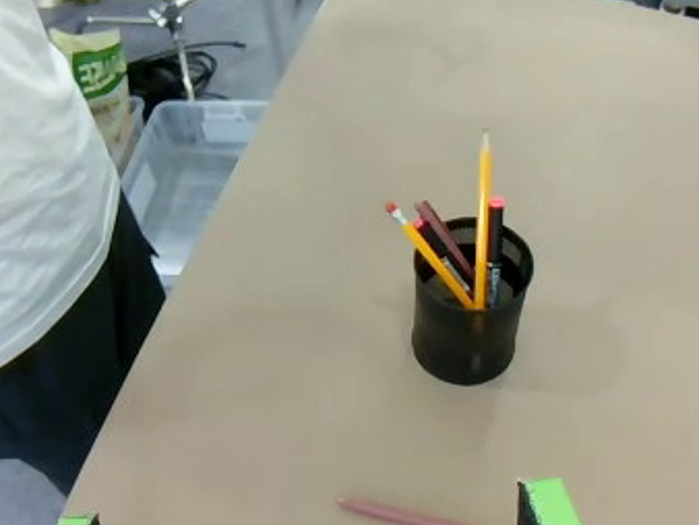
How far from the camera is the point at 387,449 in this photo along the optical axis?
21.09 inches

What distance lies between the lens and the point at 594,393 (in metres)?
0.552

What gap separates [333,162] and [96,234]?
267 millimetres

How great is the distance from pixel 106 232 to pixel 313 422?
377 millimetres

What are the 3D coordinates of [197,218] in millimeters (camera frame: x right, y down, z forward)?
(-401, -120, 1961)

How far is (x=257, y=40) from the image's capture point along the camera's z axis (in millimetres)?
2469

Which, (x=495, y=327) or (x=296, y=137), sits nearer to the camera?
(x=495, y=327)

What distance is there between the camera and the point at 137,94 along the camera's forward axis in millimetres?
2229

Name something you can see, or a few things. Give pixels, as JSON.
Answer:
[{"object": "yellow-orange pencil", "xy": [482, 199]}]

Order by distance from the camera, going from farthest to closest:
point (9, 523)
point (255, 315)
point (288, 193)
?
point (9, 523)
point (288, 193)
point (255, 315)

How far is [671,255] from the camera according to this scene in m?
0.633

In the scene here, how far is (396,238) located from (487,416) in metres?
0.187

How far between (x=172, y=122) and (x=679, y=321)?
1.698 m

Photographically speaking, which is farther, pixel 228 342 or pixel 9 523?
pixel 9 523

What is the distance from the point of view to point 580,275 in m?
0.623

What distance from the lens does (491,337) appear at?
0.525 metres

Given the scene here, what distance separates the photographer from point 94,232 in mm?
762

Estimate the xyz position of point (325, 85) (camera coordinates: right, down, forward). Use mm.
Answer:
(-24, -191, 798)
